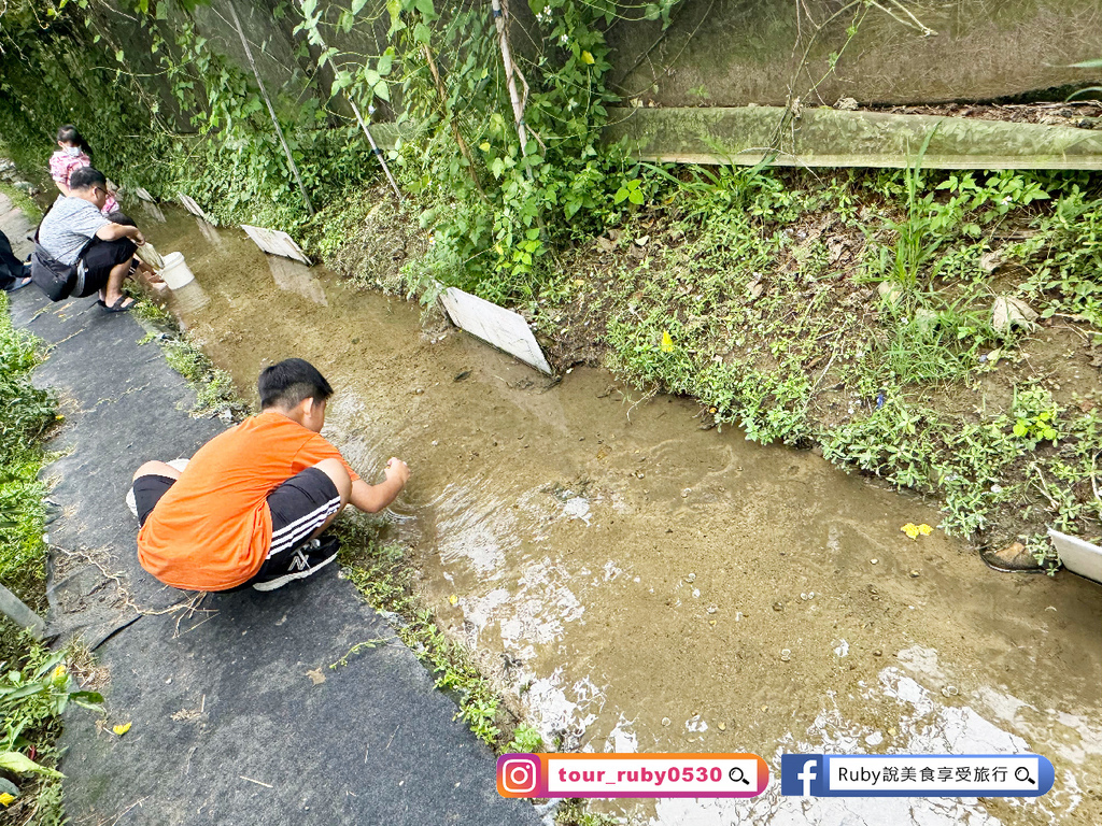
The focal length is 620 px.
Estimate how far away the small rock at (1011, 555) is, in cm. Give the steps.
Edges: (987, 565), (1043, 565)
Physical size ≈ 20.2 cm
Apparent size = 1043 - 987 = 56 px
Depth = focal length × physical size / apparent size = 620 × 20.2 / 56 = 223.6 cm
